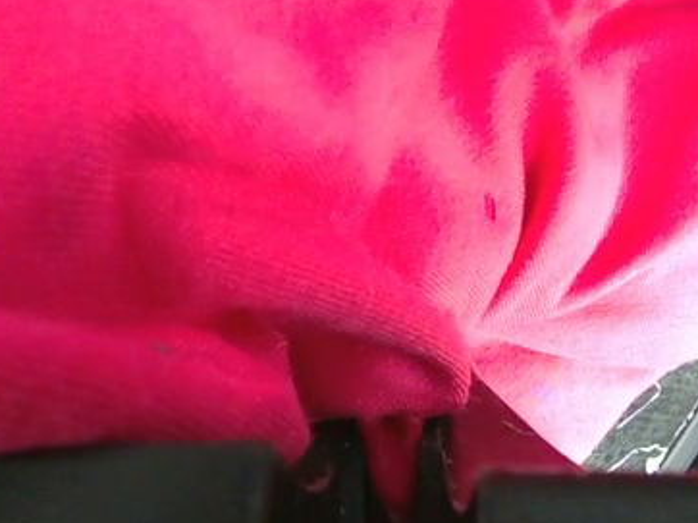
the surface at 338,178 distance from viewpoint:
98 millimeters
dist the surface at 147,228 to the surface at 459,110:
48 millimeters
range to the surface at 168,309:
86 millimeters
